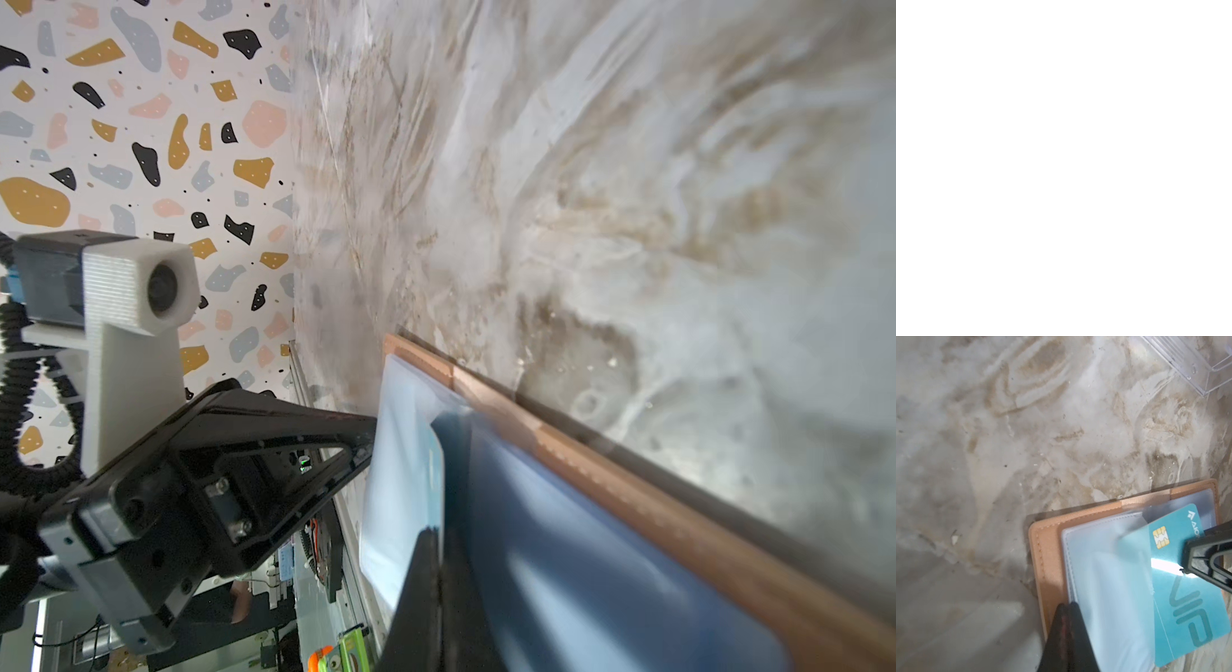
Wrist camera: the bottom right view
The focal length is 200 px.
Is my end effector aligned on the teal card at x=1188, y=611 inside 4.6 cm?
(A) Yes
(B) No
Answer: B
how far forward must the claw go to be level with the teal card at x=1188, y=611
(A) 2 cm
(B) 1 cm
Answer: A
